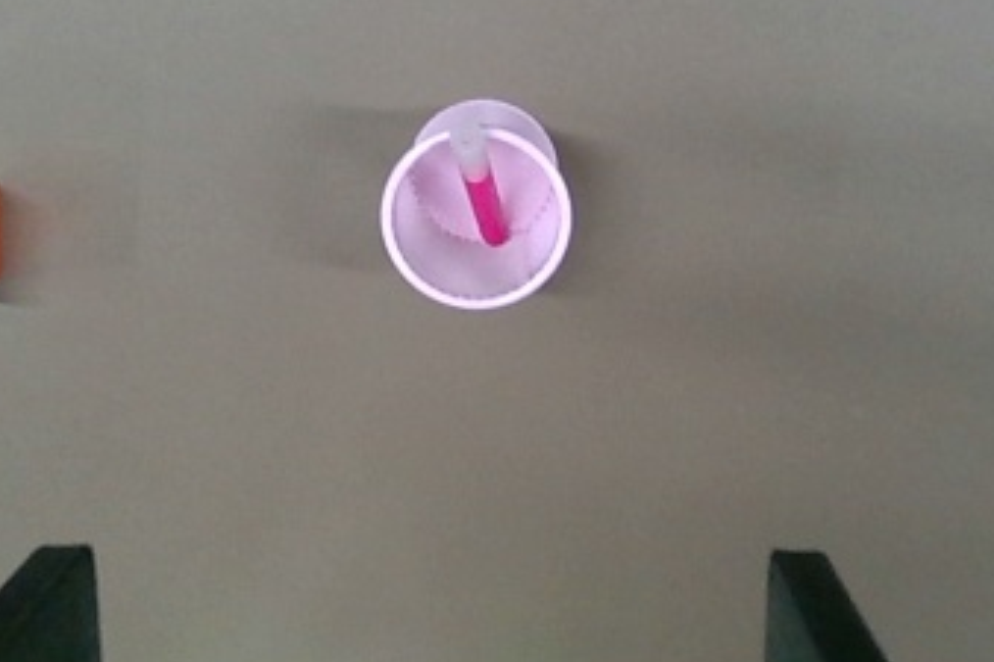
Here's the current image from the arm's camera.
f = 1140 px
<question>Along the gripper frame's vertical axis, how far is the pink marker from where the gripper points?</question>
<answer>2 inches up.</answer>
<question>How far in the gripper's pointing direction does the pink marker lie beyond the fingertips?</question>
<answer>About 15 inches.</answer>
